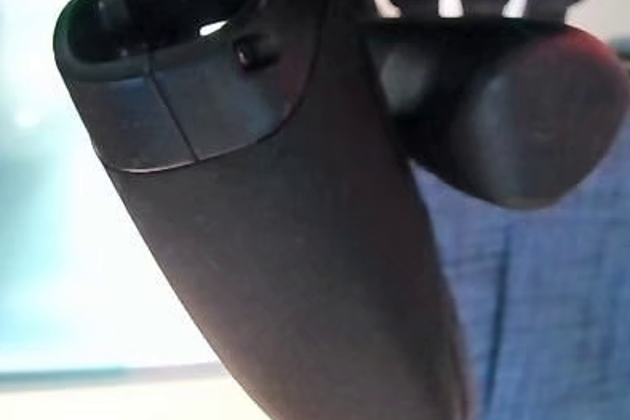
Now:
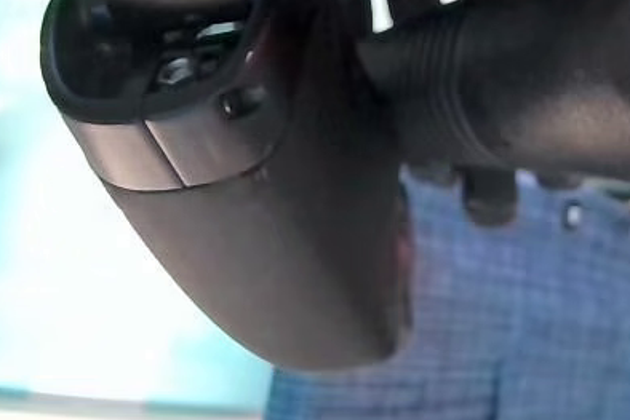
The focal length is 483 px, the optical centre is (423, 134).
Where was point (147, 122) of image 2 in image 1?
moved
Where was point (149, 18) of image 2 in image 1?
on the gripper
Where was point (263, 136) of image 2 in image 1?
on the gripper
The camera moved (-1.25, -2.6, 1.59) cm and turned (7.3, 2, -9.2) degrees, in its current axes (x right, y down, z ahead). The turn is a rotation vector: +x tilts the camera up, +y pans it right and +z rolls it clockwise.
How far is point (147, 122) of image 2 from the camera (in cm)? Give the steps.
Same point in image 1: it moved, so can't triangulate
Estimated depth ≈ 5.7 cm
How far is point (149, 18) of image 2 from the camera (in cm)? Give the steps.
Same point in image 1: it moves with the camera, so can't triangulate
Estimated depth ≈ 6.2 cm
